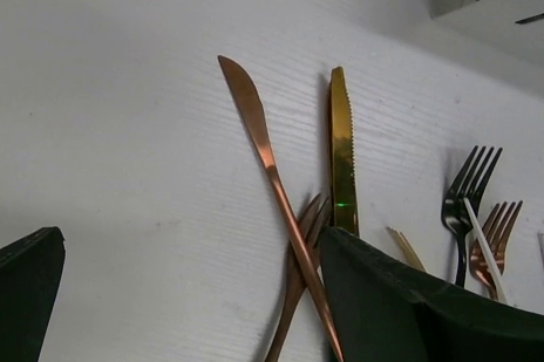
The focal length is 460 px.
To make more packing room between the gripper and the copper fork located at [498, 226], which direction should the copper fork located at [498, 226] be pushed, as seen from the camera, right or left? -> Right
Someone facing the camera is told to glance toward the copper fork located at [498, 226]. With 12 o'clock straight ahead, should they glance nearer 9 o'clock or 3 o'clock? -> 9 o'clock
